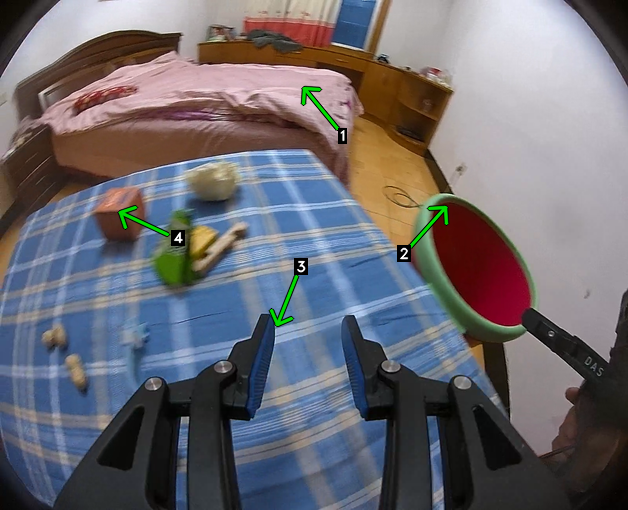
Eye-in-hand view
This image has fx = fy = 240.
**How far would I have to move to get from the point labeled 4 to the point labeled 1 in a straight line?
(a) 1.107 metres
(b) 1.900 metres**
(a) 1.107 metres

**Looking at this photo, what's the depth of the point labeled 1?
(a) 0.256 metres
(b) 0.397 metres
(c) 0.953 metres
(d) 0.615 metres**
(c) 0.953 metres

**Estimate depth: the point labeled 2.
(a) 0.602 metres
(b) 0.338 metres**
(b) 0.338 metres

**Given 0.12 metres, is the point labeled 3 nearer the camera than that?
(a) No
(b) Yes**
(a) No

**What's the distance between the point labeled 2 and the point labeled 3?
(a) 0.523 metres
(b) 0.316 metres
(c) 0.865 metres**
(b) 0.316 metres

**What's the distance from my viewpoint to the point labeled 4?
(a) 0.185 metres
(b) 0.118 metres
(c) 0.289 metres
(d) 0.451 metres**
(a) 0.185 metres

